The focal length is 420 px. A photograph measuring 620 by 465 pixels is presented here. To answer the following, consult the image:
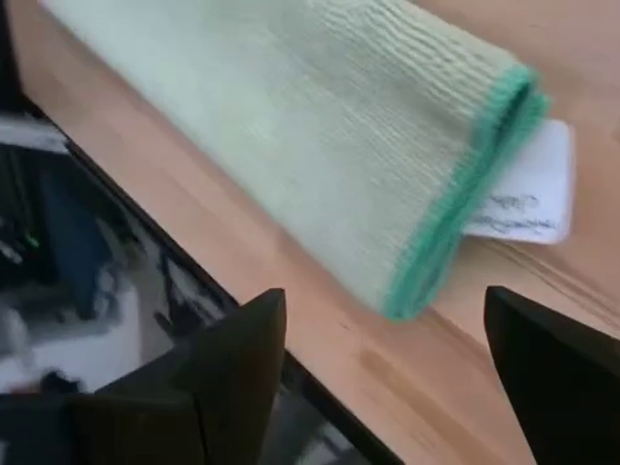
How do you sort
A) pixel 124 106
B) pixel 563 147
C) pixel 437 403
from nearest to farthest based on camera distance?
1. pixel 563 147
2. pixel 437 403
3. pixel 124 106

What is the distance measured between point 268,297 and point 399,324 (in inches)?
4.01

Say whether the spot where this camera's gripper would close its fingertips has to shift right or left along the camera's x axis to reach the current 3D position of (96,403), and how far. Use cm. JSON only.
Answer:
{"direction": "left", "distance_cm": 4.0}

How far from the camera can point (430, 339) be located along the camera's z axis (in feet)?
0.570

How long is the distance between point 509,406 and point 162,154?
25.7 cm

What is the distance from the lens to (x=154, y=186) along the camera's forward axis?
31.9 centimetres

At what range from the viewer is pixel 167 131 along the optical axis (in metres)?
0.281

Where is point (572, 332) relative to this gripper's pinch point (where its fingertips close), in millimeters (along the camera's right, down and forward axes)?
(28, -1, -35)

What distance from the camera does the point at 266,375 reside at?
88 mm

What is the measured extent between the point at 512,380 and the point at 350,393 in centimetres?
14.9

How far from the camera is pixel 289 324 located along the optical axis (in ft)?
0.803

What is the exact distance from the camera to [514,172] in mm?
126

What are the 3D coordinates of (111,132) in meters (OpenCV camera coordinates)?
(-0.156, -0.079, 0.345)

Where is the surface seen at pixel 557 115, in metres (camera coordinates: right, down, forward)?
(0.073, -0.034, 0.116)

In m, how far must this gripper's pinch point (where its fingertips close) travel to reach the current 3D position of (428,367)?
0.088

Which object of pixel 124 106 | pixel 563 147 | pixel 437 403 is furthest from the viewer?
pixel 124 106

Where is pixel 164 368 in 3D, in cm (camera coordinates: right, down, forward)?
(-2.2, 2.1, 6.7)

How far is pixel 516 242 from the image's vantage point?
136mm

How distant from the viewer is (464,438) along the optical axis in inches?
6.91

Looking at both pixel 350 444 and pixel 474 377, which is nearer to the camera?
pixel 474 377

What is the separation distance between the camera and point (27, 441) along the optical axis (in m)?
0.038

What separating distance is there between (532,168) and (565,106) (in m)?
0.019

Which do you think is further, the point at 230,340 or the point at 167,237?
the point at 167,237

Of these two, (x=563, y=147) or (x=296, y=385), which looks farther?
(x=296, y=385)

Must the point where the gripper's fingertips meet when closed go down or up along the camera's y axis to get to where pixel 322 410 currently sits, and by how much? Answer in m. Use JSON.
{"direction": "down", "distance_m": 0.087}

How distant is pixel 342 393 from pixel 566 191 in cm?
16.0

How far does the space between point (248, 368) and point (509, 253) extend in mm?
102
